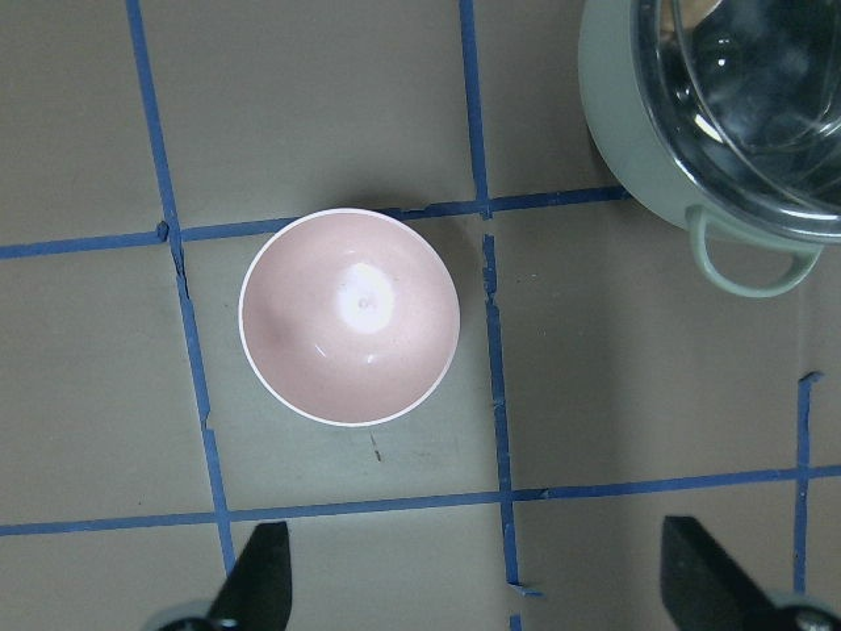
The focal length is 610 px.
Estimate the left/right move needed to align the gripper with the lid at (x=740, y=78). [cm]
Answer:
Looks like 19.2 cm right.
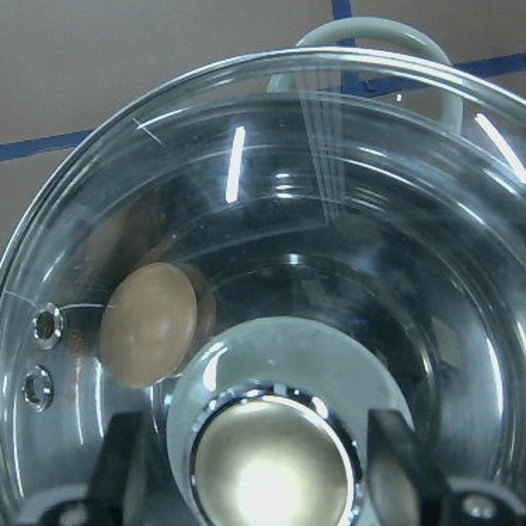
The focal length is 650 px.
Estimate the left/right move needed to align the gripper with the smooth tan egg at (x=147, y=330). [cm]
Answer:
Looks like 3.8 cm left.
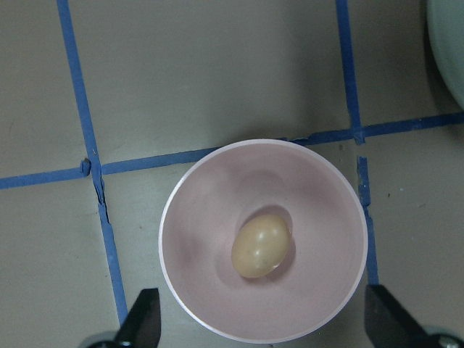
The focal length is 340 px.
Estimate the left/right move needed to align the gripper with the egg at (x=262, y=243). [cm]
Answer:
Looks like 1.0 cm right.
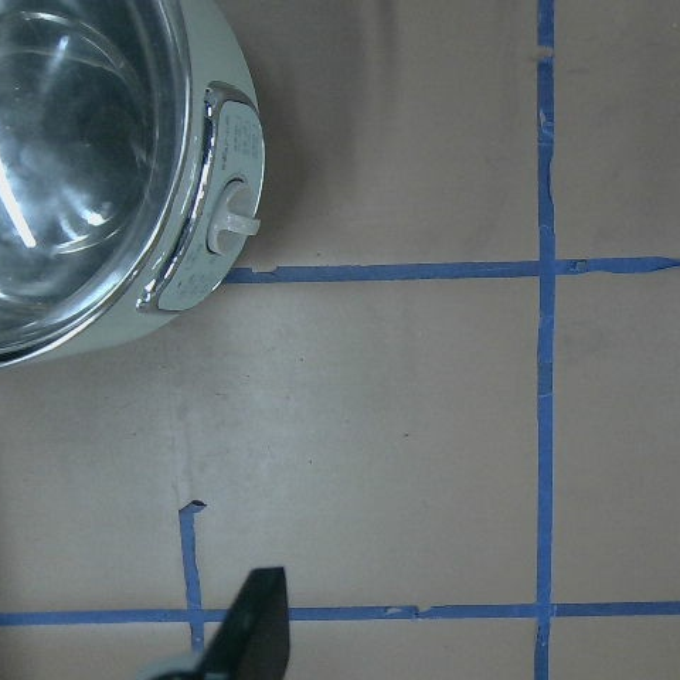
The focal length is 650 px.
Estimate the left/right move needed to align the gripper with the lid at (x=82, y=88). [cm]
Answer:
Looks like 20.8 cm left.
